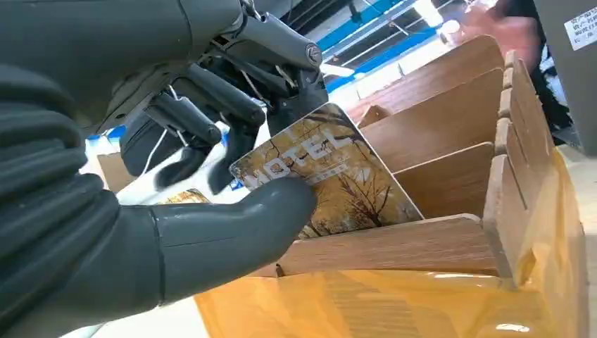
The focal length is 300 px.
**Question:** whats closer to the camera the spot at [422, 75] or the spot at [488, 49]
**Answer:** The spot at [488, 49]

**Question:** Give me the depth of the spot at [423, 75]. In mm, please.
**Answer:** Roughly 212 mm

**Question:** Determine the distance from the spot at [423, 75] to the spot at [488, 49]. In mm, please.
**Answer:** Roughly 41 mm

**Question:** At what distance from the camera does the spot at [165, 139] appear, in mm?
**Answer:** Roughly 629 mm

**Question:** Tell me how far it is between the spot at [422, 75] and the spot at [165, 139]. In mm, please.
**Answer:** Roughly 559 mm

